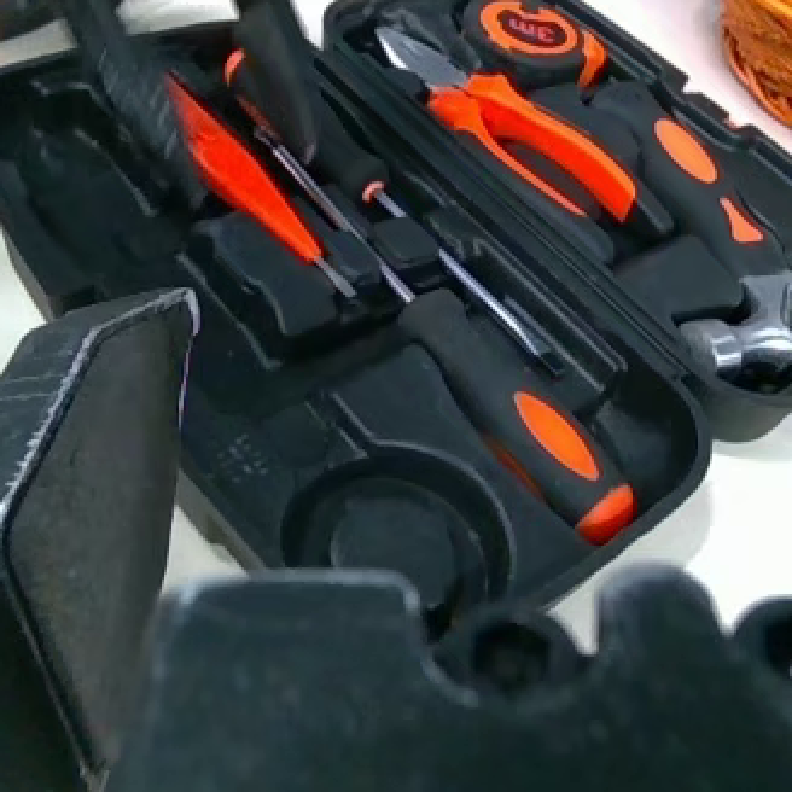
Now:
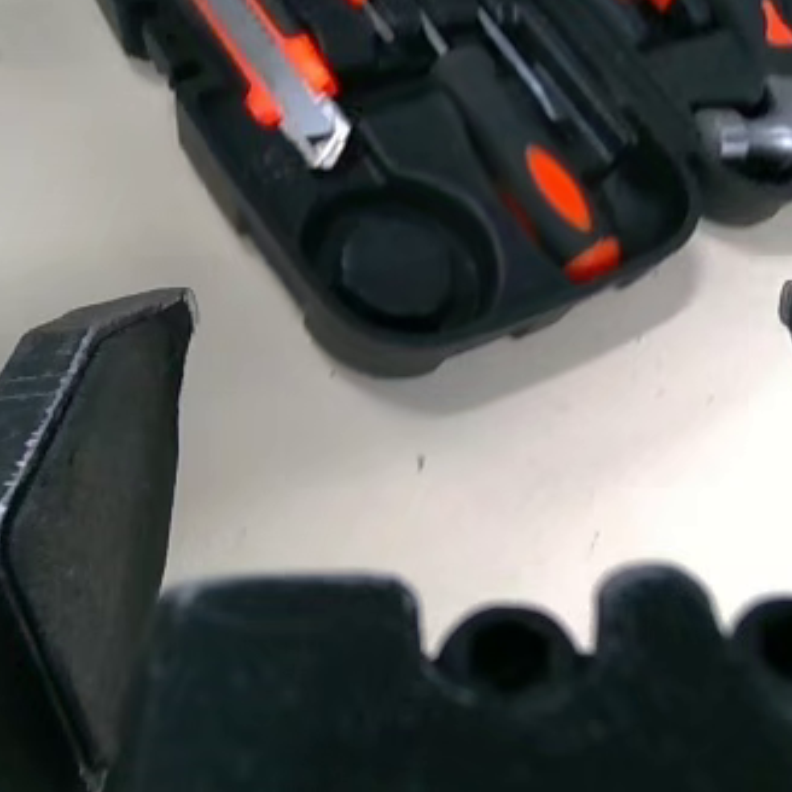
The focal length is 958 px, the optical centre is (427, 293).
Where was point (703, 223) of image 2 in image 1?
[715, 449]
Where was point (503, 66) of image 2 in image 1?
[473, 305]
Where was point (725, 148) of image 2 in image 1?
[719, 360]
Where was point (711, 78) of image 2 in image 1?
[687, 287]
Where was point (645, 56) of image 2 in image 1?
[617, 273]
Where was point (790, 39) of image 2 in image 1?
[757, 235]
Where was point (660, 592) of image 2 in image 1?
on the gripper
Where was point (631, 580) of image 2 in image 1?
on the gripper
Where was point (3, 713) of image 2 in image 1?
on the gripper
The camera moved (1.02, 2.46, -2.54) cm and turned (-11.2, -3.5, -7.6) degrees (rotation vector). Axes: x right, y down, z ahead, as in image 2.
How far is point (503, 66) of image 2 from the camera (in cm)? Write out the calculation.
Same point in image 1: (473, 305)
Lens distortion: small
With the camera's turn undone = (473, 305) rotated by (11.2, 3.5, 7.6) degrees = (544, 126)
Disparity in y = 126 - 66 = 60 px
Pixels from centre = 126 - 293 = -167 px
Depth = (focal length × move down - pixels from centre × move ahead) / disparity = (958 × 2.46 - (-167) × (-2.54)) / 60 = (2356.68 - 424.18) / 60 = 1932.5 / 60 = 32.2 cm
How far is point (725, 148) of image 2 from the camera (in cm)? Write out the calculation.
Same point in image 1: (719, 360)
Lens distortion: small
With the camera's turn undone = (719, 360) rotated by (11.2, 3.5, 7.6) degrees = (786, 215)
Disparity in y = 215 - 148 = 67 px
Pixels from centre = 215 - 293 = -78 px
Depth = (focal length × move down - pixels from centre × move ahead) / disparity = (958 × 2.46 - (-78) × (-2.54)) / 67 = (2356.68 - 198.12) / 67 = 2158.56 / 67 = 32.2 cm
